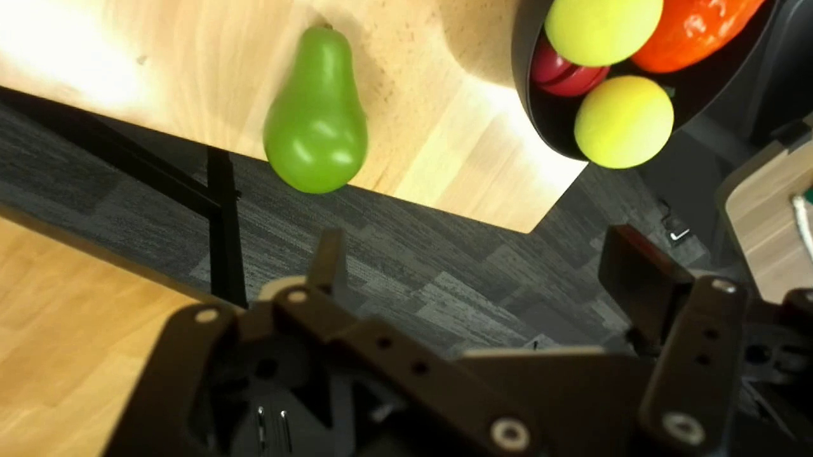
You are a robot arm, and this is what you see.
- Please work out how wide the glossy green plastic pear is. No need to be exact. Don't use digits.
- Five centimetres.
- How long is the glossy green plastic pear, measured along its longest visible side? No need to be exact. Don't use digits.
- Nine centimetres.
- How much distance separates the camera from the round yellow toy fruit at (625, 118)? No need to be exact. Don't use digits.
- Twenty-eight centimetres.
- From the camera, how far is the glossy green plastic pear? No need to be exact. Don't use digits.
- Twenty-six centimetres.
